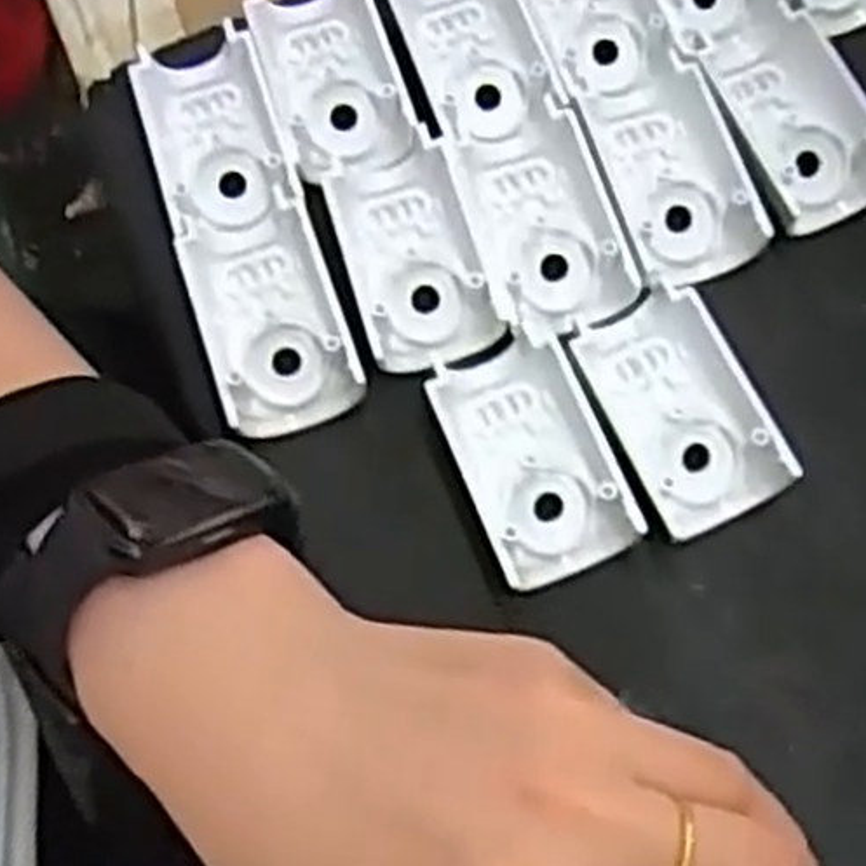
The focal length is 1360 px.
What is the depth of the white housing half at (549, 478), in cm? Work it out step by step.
Edges: (488, 358), (587, 570)
True span ≈ 5.7 cm
Apparent span = √((587 − 488)² + (570 − 358)²) = 234 px
Depth = focal length × true span / apparent span = 1360 × 5.7 / 234 = 33.1 cm
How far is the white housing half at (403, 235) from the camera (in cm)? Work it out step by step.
Edges: (376, 168), (448, 365)
True span ≈ 5.5 cm
Apparent span = √((448 − 376)² + (365 − 168)²) = 210 px
Depth = focal length × true span / apparent span = 1360 × 5.5 / 210 = 35.6 cm
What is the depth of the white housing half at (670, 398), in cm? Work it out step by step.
Edges: (629, 315), (742, 516)
True span ≈ 5.7 cm
Apparent span = √((742 − 629)² + (516 − 315)²) = 231 px
Depth = focal length × true span / apparent span = 1360 × 5.7 / 231 = 33.6 cm
